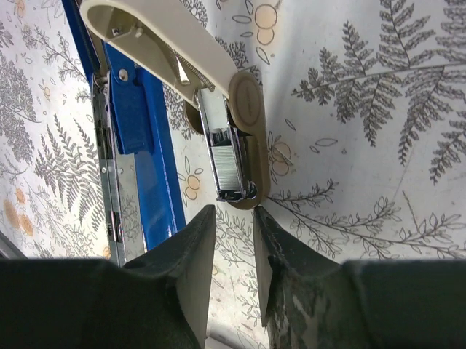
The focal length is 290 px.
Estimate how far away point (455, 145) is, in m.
0.099
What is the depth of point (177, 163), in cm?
17.5
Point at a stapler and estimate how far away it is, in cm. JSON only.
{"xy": [142, 123], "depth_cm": 16.1}
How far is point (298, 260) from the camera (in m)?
0.079
